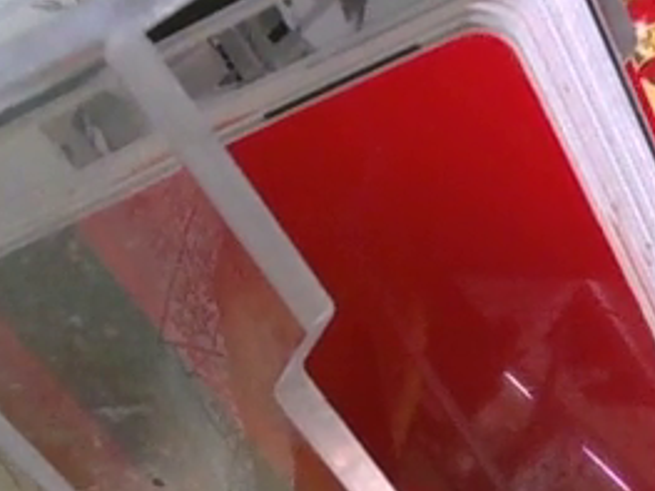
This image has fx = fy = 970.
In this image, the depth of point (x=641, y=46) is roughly 8.7 cm.
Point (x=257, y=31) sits 7.4 cm from the camera.
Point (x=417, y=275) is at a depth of 7.5 cm.
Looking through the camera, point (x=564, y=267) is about 7.4 cm away.
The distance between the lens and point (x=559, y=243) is 7.3 cm.
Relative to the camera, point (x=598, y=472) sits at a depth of 8.2 cm.
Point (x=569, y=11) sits 6.9 cm from the camera.
